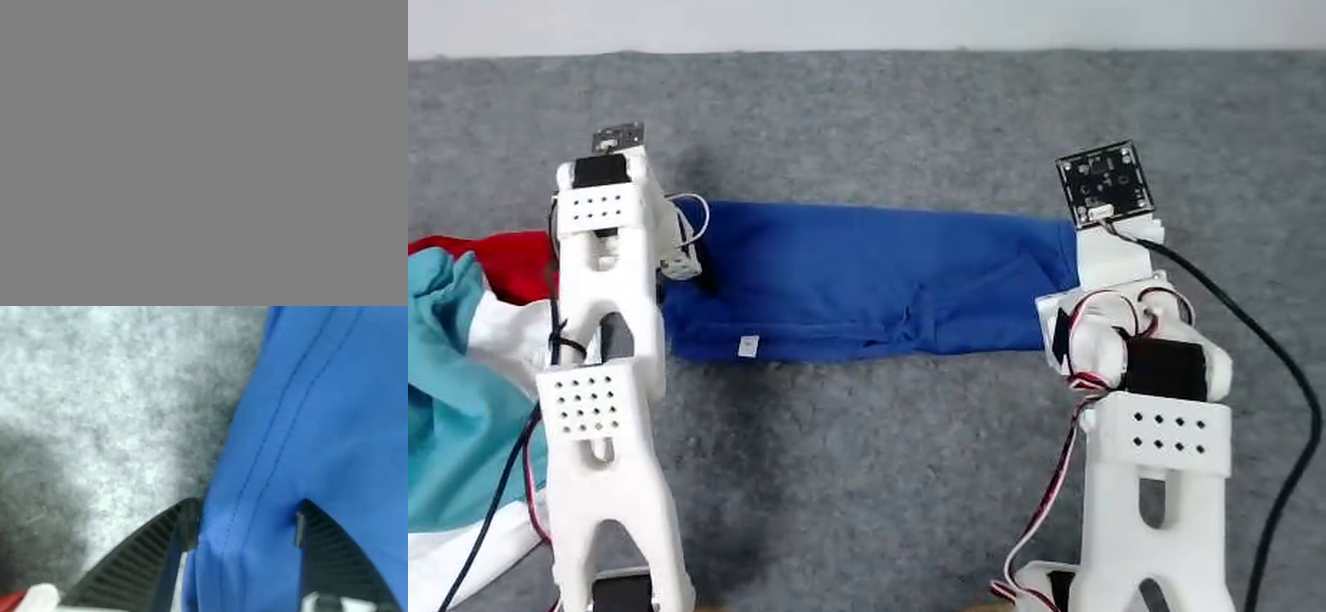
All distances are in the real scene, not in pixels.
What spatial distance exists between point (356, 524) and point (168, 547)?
0.067 m

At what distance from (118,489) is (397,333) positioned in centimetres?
9.9

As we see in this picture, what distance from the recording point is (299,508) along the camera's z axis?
11.3 centimetres

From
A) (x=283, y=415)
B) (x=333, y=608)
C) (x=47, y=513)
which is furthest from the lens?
(x=47, y=513)

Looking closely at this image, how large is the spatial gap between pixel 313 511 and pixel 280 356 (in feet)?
0.171

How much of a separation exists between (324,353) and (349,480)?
4.4cm

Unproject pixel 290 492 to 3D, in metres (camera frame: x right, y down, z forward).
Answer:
(0.029, 0.011, 0.111)

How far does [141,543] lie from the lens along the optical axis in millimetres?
101

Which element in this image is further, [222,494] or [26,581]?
[26,581]

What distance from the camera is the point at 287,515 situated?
0.114 metres

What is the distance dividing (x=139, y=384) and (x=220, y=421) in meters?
0.028

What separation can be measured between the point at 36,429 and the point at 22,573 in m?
0.064

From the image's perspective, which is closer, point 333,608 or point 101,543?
point 333,608

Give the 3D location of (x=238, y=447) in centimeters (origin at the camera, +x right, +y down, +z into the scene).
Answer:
(1.1, -0.4, 10.4)

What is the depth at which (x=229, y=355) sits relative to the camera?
9.7cm

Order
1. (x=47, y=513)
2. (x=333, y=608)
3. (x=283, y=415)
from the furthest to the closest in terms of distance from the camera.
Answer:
(x=47, y=513)
(x=283, y=415)
(x=333, y=608)

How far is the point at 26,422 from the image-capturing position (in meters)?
0.107

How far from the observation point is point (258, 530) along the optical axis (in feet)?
0.381

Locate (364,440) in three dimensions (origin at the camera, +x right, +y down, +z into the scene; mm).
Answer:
(51, -6, 104)

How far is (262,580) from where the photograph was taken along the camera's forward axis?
0.126 metres

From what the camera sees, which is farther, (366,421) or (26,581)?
(26,581)

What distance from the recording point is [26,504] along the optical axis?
12.0cm

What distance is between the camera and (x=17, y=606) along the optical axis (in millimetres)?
109
